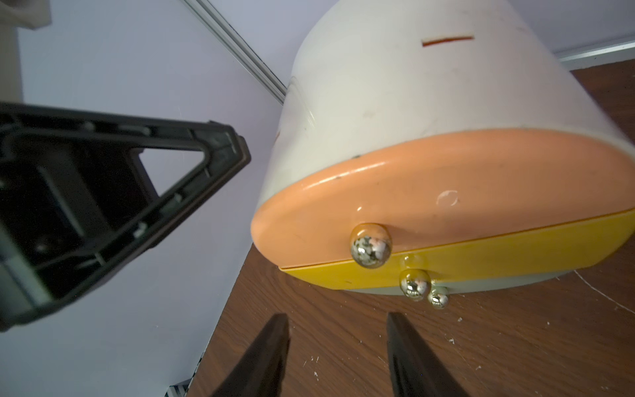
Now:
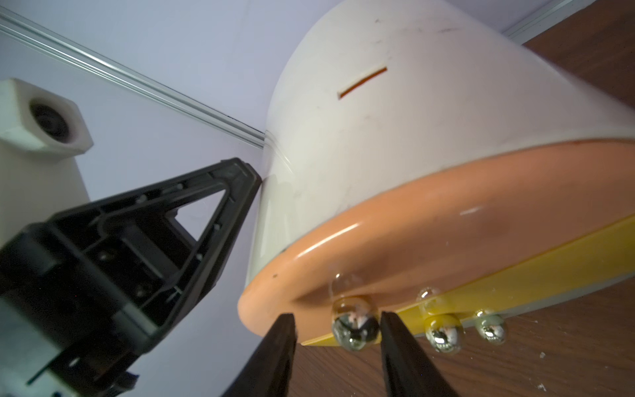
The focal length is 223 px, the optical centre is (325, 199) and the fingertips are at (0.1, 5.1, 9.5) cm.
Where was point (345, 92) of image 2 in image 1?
[429, 43]
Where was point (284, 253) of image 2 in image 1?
[357, 159]
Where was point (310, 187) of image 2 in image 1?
[386, 111]
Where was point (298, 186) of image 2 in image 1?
[369, 107]
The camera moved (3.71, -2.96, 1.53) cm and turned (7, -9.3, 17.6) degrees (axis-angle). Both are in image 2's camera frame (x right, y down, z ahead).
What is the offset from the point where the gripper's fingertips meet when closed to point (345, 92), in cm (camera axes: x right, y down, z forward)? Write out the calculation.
In image 1: (429, 43)
Lens distortion: small
Without the rotation = (429, 43) rotated by (-7, 9.3, -17.6) degrees = (416, 43)
Disparity in x = 416 − 345 = 71 px
Pixels from centre = 416 − 325 = 91 px
Depth = (focal length × move right − pixels from centre × move ahead) ÷ disparity = (223 × 3.71 − 91 × 1.53) ÷ 71 = (827.33 − 139.23) ÷ 71 = 688.1 ÷ 71 = 9.7 cm
Right of the camera ≈ 0.9 cm
Down from the camera ≈ -4.3 cm
Offset = (right, down, depth) − fingertips = (0.9, -4.3, 9.7) − (0.1, 5.1, 9.5) = (0.8, -9.4, 0.2) cm
Between the fingers? no
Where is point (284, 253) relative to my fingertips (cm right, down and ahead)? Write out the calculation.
In image 1: (357, 159)
Lens distortion: small
Without the rotation = (357, 159) rotated by (-7, 9.3, -17.6) degrees = (384, 172)
Disparity in x = 384 − 284 = 100 px
Pixels from centre = 384 − 325 = 59 px
Depth = (focal length × move right − pixels from centre × move ahead) ÷ disparity = (223 × 3.71 − 59 × 1.53) ÷ 100 = (827.33 − 90.27) ÷ 100 = 737.06 ÷ 100 = 7.4 cm
Right of the camera = (x − centre x) × depth ÷ focal length = (284 − 325) × 7.4 ÷ 223 = -1.4 cm
Down from the camera = (y − centre y) × depth ÷ focal length = (253 − 199) × 7.4 ÷ 223 = 1.8 cm
Offset = (right, down, depth) − fingertips = (-1.4, 1.8, 7.4) − (0.1, 5.1, 9.5) = (-1.5, -3.3, -2.1) cm
Between the fingers? no
